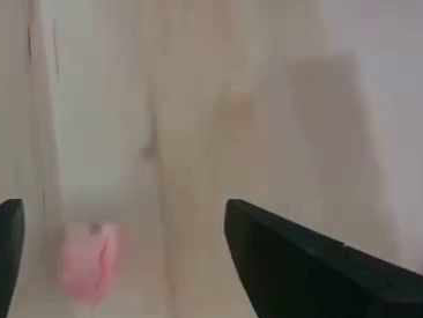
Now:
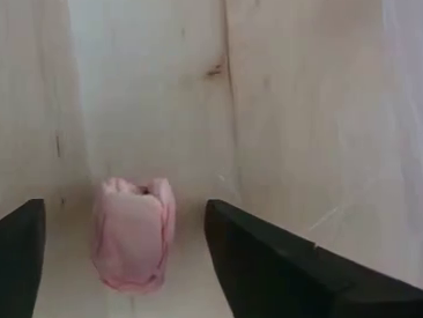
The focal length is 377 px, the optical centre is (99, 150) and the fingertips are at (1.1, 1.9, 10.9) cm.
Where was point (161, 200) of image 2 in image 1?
[101, 237]
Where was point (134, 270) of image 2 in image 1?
[84, 283]
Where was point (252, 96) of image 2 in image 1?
[173, 169]
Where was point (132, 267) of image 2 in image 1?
[83, 281]
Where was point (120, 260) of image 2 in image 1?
[74, 276]
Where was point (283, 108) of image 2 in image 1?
[194, 177]
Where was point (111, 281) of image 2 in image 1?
[68, 290]
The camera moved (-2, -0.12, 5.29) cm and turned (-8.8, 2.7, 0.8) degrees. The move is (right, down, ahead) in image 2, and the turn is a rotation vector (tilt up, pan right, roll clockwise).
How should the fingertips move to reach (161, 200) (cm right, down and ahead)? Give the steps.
Same point in image 1: (101, 237)
Lens distortion: small
Corrected for the turn = (101, 237) rotated by (8.8, -2.7, -0.8) degrees = (84, 178)
Parallax in x = 84 - 161 = -77 px
Pixels from centre = 84 - 99 = -15 px
Depth = (focal length * move right - pixels from centre * move ahead) / parallax = (377 * (-2) - (-15) * 5.29) / (-77) = (-754 - (-79.35)) / (-77) = -674.65 / (-77) = 8.8 cm
Right of the camera = (x - centre x) * depth / focal length = (161 - 99) * 8.8 / 377 = 1.4 cm
Down from the camera = (y - centre y) * depth / focal length = (200 - 150) * 8.8 / 377 = 1.2 cm
From the fingertips = (right, down, depth) - fingertips = (1.4, 1.2, 8.8) - (1.1, 1.9, 10.9) = (0.3, -0.7, -2.1) cm
Would closing now pinch that exact spot? maybe
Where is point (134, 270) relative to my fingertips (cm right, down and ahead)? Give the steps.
Same point in image 1: (84, 283)
Lens distortion: small
Corrected for the turn = (84, 283) rotated by (8.8, -2.7, -0.8) degrees = (68, 221)
Parallax in x = 68 - 134 = -66 px
Pixels from centre = 68 - 99 = -31 px
Depth = (focal length * move right - pixels from centre * move ahead) / parallax = (377 * (-2) - (-31) * 5.29) / (-66) = (-754 - (-163.99)) / (-66) = -590.01 / (-66) = 8.9 cm
Right of the camera = (x - centre x) * depth / focal length = (134 - 99) * 8.9 / 377 = 0.8 cm
Down from the camera = (y - centre y) * depth / focal length = (270 - 150) * 8.9 / 377 = 2.8 cm
From the fingertips = (right, down, depth) - fingertips = (0.8, 2.8, 8.9) - (1.1, 1.9, 10.9) = (-0.3, 0.9, -2.0) cm
Would closing now pinch that exact spot? yes
